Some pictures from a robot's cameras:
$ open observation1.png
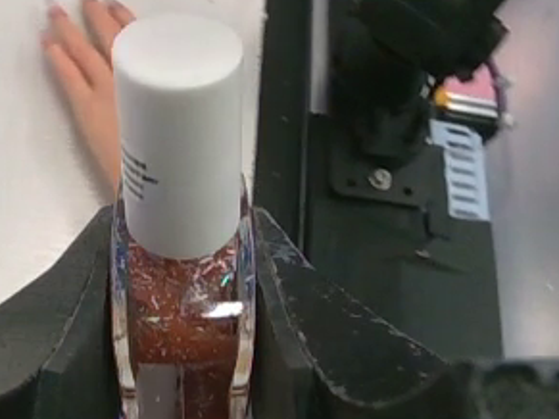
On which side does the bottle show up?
left

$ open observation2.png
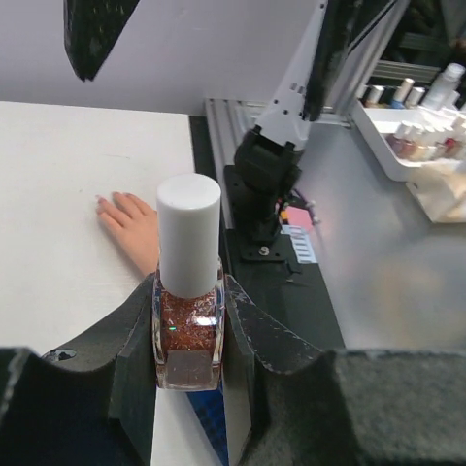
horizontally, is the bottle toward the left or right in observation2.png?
right

